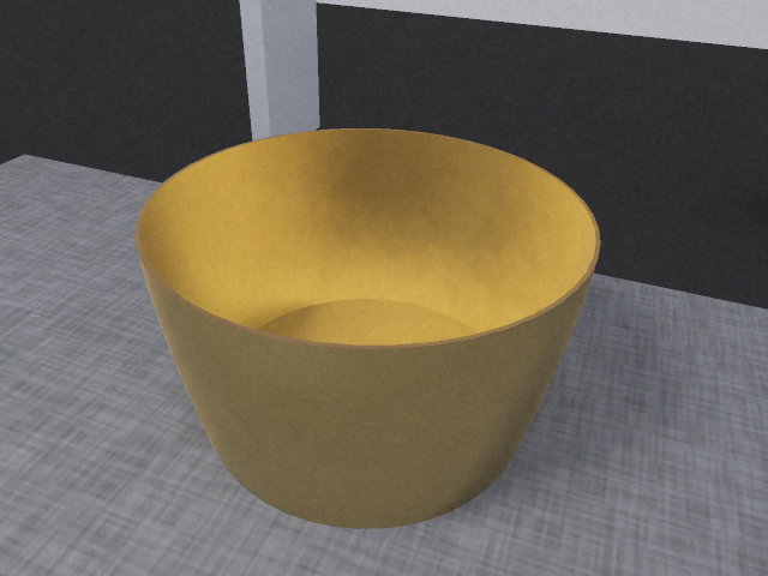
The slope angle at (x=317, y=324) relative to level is 0 deg.
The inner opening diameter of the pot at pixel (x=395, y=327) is 0.182 metres.
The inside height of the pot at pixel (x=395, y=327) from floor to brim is 0.102 metres.
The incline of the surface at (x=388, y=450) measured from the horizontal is 82 deg.
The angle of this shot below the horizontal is 34 deg.
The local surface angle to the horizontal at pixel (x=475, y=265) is 81 deg.
